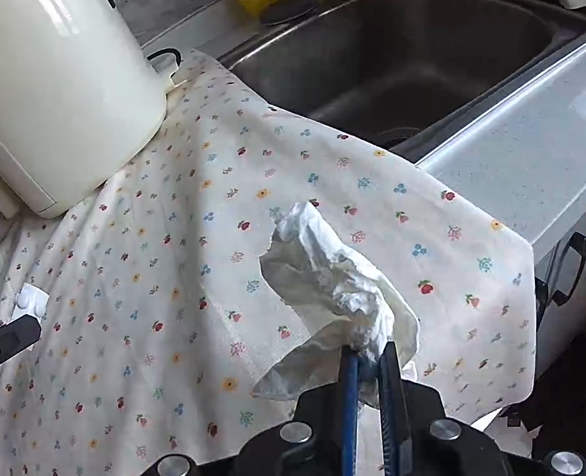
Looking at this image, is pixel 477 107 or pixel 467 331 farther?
pixel 477 107

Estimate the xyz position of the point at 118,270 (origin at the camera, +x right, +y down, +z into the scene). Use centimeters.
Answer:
(-14.3, 2.5, 30.1)

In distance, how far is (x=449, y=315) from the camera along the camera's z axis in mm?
178

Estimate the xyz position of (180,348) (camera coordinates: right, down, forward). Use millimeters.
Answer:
(-69, 65, 228)

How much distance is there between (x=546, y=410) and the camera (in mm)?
813

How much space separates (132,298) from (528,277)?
26.1 centimetres

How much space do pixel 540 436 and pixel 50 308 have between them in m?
1.073

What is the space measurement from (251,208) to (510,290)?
0.542ft

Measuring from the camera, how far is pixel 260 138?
29.6 centimetres

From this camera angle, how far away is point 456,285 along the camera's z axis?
18.3cm

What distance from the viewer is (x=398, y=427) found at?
0.241ft

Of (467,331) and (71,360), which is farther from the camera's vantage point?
(71,360)

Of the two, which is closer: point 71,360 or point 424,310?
point 424,310

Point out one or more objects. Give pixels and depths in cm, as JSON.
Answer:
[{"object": "steel sink", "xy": [409, 54], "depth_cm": 51.7}, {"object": "crumpled white tissue", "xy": [328, 274], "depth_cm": 12.1}]

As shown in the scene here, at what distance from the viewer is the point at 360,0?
0.483 m

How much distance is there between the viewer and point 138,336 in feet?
0.821

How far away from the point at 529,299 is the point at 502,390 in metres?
0.101

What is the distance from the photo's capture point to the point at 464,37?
17.26 inches
